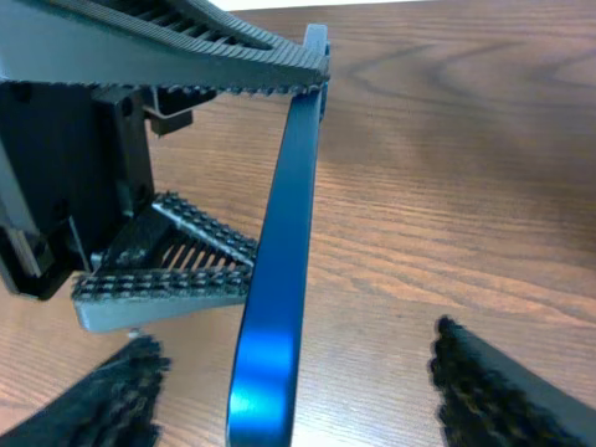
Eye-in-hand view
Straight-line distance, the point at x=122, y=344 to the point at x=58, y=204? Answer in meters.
Roughly 0.358 m in a straight line.
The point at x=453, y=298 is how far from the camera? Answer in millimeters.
374 mm from the camera.
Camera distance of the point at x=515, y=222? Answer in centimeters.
Roughly 38.2 cm.
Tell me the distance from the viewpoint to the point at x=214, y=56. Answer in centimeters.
Somewhere near 9.4 cm.
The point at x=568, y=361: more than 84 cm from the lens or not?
nope
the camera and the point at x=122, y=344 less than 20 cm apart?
nope
